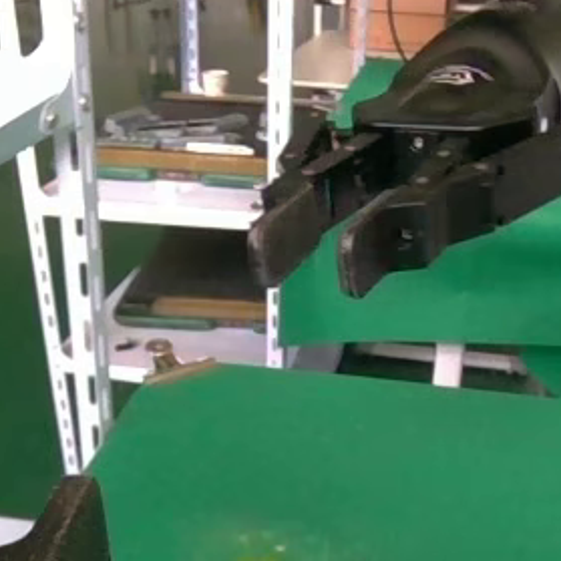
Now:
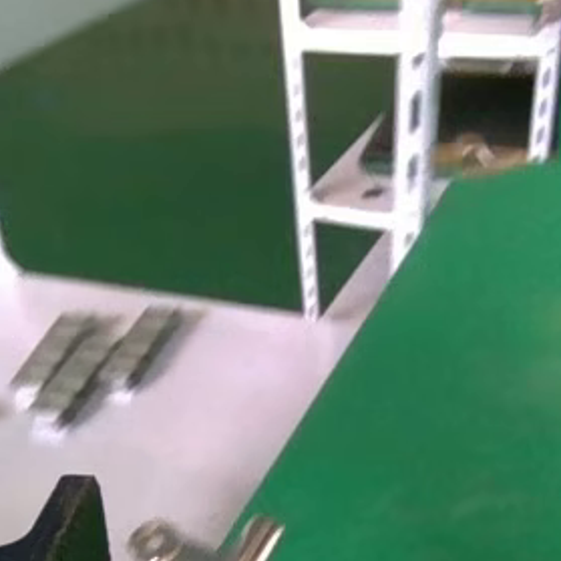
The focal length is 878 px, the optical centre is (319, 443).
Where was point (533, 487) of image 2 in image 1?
out of view
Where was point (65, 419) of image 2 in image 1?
out of view
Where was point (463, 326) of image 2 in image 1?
[122, 554]
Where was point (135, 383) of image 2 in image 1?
out of view
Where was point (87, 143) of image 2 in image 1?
out of view
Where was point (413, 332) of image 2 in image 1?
out of view
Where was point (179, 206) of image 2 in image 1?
out of view
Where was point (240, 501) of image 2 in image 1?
out of view
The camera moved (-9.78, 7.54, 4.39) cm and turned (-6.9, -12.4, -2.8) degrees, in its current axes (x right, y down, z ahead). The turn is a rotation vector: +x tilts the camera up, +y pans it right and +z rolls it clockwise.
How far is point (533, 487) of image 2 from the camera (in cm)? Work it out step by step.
Match in image 1: out of view, so can't triangulate
Estimated depth ≈ 45.9 cm
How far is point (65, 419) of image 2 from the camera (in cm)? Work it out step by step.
Match in image 1: out of view, so can't triangulate
Estimated depth ≈ 69.2 cm
